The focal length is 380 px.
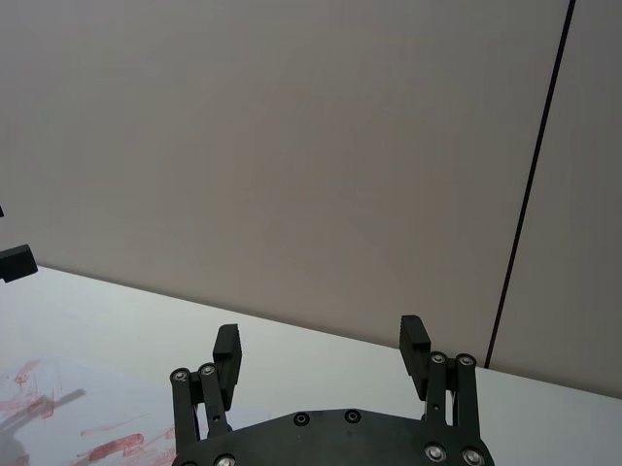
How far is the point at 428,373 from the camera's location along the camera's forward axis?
0.139 meters

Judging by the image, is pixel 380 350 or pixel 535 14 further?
pixel 380 350

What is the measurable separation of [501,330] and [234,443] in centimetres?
39.1

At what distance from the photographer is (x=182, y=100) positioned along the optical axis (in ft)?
1.413

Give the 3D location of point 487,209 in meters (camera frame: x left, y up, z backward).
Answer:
(-0.171, 0.023, -0.366)

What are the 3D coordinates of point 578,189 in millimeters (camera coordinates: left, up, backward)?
(-236, 38, -332)

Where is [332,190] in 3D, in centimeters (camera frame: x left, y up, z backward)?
(-2.6, 4.6, -41.3)

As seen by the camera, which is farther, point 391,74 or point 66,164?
point 66,164

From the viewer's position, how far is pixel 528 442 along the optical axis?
1.141 ft

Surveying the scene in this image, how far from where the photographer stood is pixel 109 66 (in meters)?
0.446

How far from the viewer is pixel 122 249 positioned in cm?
55.8

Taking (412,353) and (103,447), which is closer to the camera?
(412,353)

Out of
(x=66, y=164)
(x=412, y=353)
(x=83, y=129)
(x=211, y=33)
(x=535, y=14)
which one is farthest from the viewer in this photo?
(x=66, y=164)

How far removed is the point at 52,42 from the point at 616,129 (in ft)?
1.961

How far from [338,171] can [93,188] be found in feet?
1.174

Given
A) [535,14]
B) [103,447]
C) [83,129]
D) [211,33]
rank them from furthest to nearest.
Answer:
[83,129], [211,33], [103,447], [535,14]

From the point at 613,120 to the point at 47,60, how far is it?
1.996ft

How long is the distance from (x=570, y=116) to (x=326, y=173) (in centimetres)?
22.1

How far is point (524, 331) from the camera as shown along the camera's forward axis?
1.318ft

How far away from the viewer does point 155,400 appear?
0.380m

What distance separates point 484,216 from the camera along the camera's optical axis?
369 mm

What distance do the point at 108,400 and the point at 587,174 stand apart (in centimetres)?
49.1

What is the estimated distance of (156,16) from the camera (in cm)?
40.1
